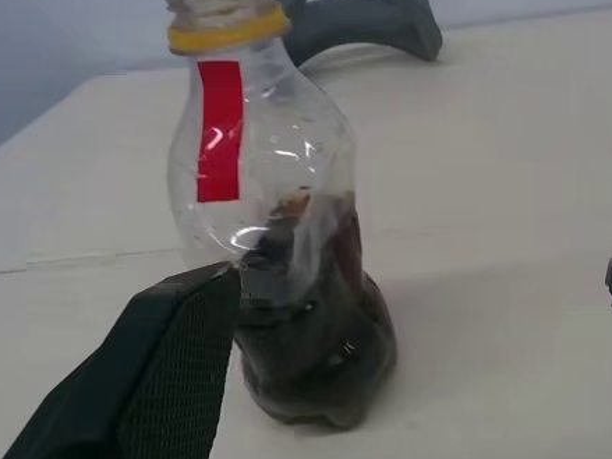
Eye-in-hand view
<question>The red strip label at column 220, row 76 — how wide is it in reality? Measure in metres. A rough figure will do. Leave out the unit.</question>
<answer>0.01</answer>
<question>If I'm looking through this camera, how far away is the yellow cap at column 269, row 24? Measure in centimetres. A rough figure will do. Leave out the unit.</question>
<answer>15</answer>
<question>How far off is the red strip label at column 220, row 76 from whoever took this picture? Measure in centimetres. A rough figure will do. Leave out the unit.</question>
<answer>15</answer>
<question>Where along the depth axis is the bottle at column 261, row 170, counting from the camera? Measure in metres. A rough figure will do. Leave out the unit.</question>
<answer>0.15</answer>
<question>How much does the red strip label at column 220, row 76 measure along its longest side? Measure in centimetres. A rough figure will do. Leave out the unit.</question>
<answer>4</answer>
